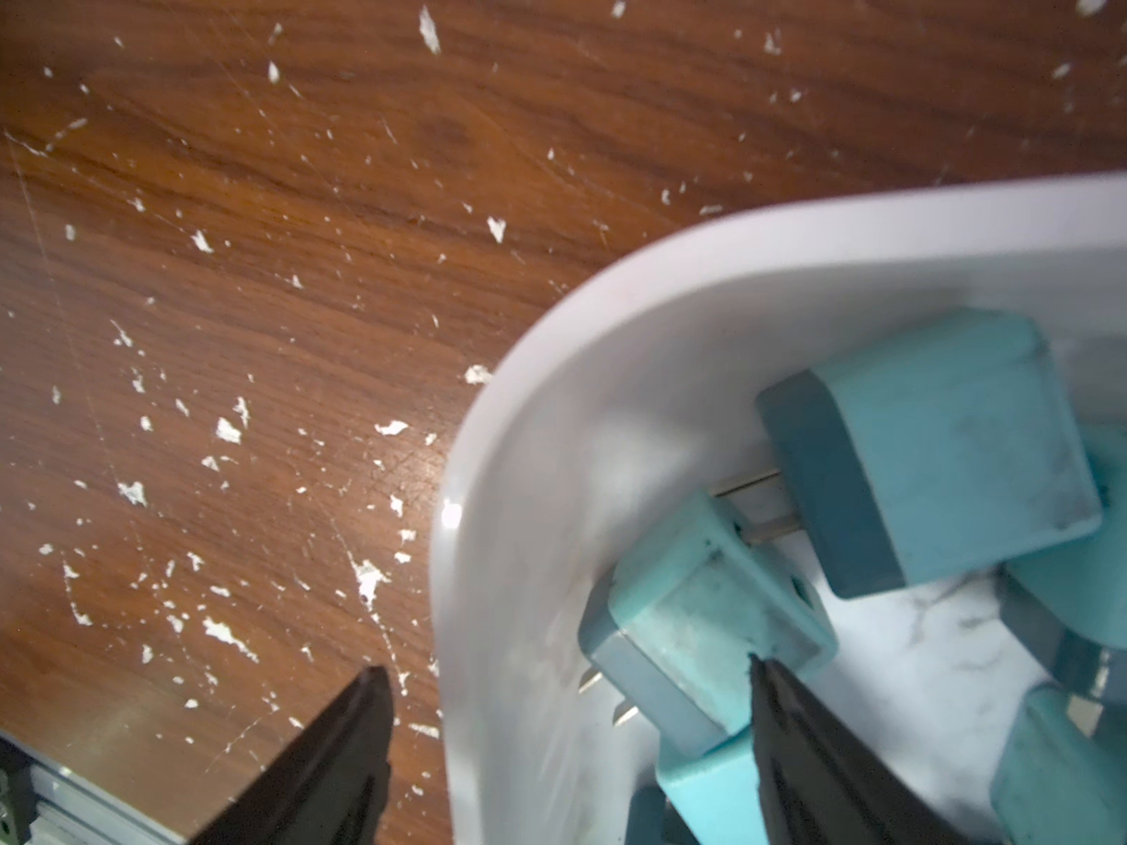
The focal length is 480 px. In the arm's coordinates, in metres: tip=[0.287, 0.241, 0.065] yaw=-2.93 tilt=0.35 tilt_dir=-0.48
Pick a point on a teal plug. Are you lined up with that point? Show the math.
Teal plug: pixel (701, 621)
Going straight down, the gripper lands at: (570, 626)
Offset right in the picture ≈ 0.030 m
Offset up in the picture ≈ 0.009 m
Picture right, in the arm's axes = (cos(yaw), sin(yaw)) = (cos(-2.93), sin(-2.93)) = (-0.978, -0.210)
Picture up, in the arm's axes = (-sin(yaw), cos(yaw)) = (0.210, -0.978)
Move = offset right · picture right + offset up · picture up = 0.030 · (-0.978, -0.210) + 0.009 · (0.210, -0.978) = (-0.027, -0.015) m
New position = tip + move = (0.287, 0.241) + (-0.027, -0.015) = (0.260, 0.226) m
Length of the move = √((-0.027)² + (-0.015)²) = 0.031 m
Lined up (within 0.02 m)? 0.031 ≥ 0.02, so no
